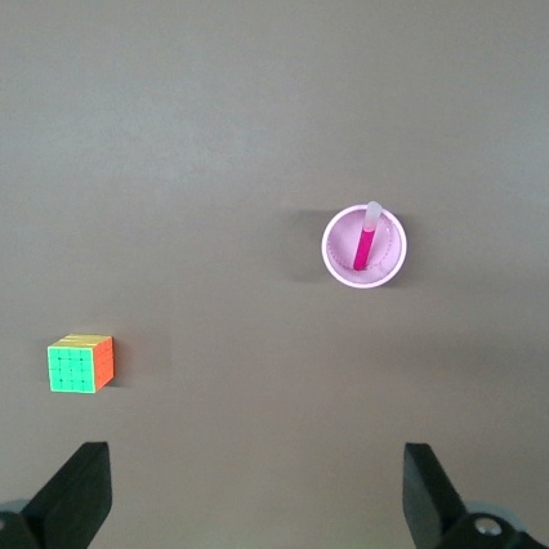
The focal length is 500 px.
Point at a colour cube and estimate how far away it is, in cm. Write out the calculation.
Pixel: (80, 358)
Edges: (49, 363), (112, 363)
Apparent size = 112 - 49 = 63 px
True size ~ 7.7 cm
Depth = focal length * true size / apparent size = 500 * 7.7 / 63 = 61.1 cm
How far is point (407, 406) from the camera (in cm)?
66.4
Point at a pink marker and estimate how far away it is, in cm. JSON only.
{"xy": [375, 210], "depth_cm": 54.3}
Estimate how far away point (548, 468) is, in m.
0.662
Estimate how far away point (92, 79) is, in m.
0.623
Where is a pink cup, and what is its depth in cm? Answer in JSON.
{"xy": [340, 239], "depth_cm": 62.9}
